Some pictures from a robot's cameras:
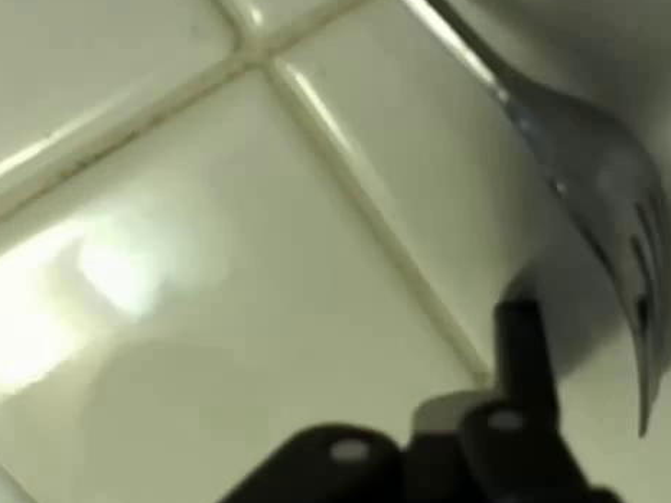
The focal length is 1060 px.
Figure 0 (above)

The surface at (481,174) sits 16.6 cm from the camera.
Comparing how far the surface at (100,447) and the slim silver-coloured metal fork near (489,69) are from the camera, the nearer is the slim silver-coloured metal fork near (489,69).
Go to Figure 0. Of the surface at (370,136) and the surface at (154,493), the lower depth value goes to the surface at (370,136).
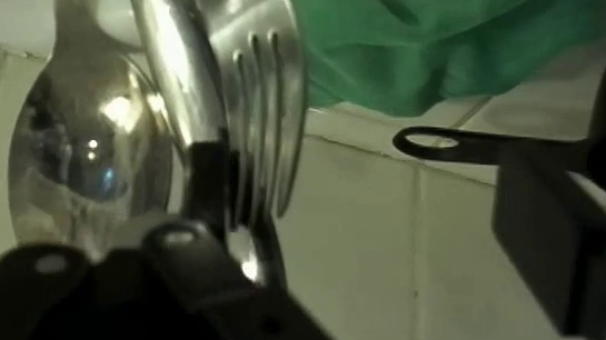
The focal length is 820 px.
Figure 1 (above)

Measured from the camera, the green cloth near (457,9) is 29.6 cm away.
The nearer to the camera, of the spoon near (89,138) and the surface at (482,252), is the spoon near (89,138).
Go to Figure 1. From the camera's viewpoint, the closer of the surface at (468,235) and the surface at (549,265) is the surface at (549,265).
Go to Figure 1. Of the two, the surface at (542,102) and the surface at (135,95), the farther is the surface at (542,102).
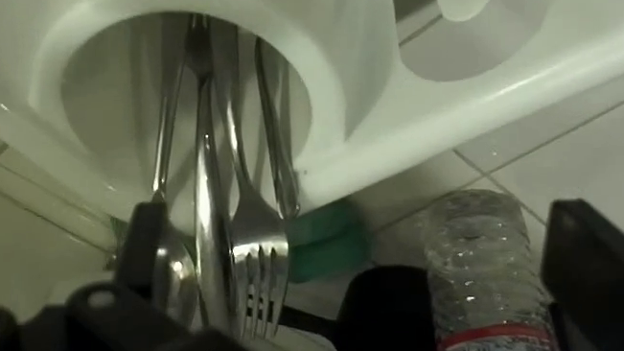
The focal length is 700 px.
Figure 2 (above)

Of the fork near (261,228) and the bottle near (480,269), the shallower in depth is the fork.
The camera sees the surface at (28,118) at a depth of 26.1 cm.
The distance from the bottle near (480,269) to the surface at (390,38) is 18.9 cm.
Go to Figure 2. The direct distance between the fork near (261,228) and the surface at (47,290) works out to 24.2 cm.
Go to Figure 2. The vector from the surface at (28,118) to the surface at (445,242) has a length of 27.2 cm.
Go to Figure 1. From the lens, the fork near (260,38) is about 15.8 cm away.
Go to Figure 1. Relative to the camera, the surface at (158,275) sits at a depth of 11.6 cm.
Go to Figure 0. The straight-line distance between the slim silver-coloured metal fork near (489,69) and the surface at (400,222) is 3.0 cm.
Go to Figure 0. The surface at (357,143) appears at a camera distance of 16.6 cm.
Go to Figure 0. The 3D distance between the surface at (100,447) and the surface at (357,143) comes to 7.5 cm.
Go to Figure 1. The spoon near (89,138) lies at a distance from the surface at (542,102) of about 26.2 cm.
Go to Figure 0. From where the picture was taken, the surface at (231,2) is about 15.8 cm away.
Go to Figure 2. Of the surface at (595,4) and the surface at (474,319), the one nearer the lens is the surface at (595,4).
